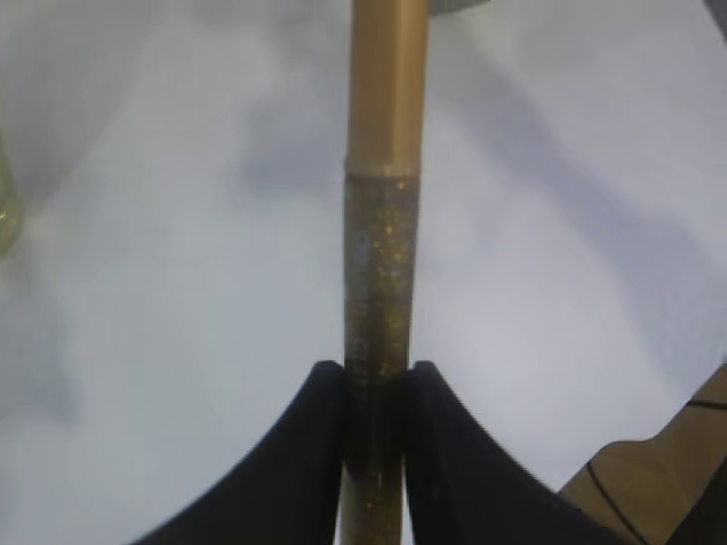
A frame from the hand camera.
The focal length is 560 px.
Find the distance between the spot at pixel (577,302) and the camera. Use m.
The depth is 0.438m.
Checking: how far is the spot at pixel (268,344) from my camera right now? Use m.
I'd estimate 0.324m.
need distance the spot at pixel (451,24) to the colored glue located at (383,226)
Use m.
Looks like 0.391m.
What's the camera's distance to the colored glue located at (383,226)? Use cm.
9.8cm.
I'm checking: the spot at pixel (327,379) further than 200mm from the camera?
No.
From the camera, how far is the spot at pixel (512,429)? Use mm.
I'd estimate 379mm.
